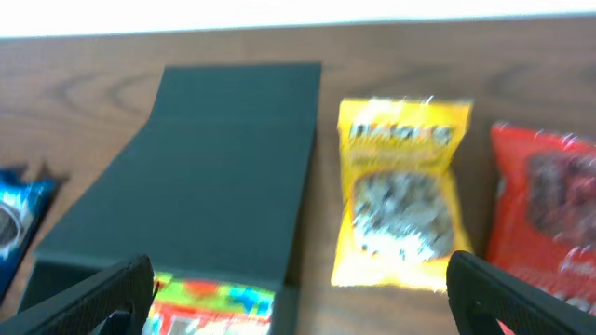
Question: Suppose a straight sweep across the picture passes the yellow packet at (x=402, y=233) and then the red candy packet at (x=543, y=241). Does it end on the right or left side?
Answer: right

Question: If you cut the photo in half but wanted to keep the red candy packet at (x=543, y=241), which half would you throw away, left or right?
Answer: left

